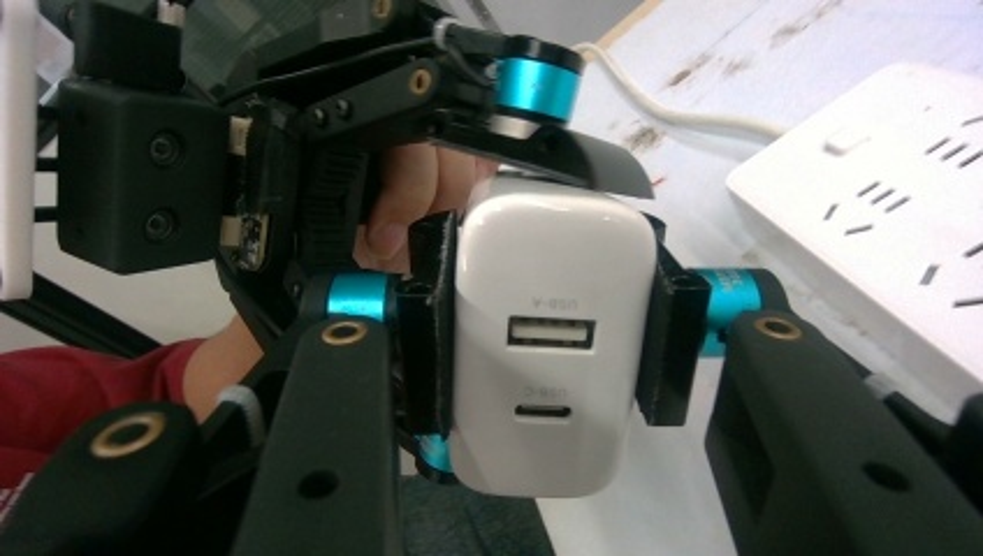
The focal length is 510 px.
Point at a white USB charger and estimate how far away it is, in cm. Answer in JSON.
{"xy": [557, 244], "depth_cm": 8.6}
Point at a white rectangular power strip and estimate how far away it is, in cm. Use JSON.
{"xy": [858, 191], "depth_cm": 18.4}
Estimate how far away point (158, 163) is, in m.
0.134
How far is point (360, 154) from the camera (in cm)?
14.9
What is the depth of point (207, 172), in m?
0.146
